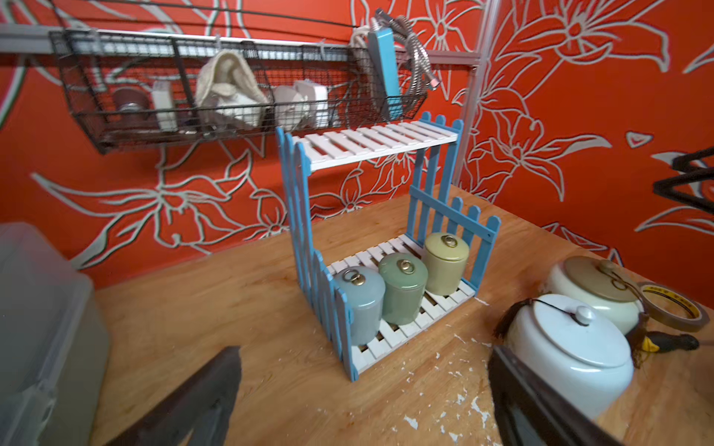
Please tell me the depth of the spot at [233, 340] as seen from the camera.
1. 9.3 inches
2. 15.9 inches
2. 15.9 inches
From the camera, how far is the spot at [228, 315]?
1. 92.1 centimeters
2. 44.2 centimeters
2. 44.2 centimeters
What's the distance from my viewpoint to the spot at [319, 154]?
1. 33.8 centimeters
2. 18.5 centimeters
1. 33.8 centimeters
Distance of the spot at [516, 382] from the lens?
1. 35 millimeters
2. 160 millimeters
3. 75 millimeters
3. 75 millimeters
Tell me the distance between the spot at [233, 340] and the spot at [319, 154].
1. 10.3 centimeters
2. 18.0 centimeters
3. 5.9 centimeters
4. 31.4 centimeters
4. 31.4 centimeters
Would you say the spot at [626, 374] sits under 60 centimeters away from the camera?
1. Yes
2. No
1. Yes
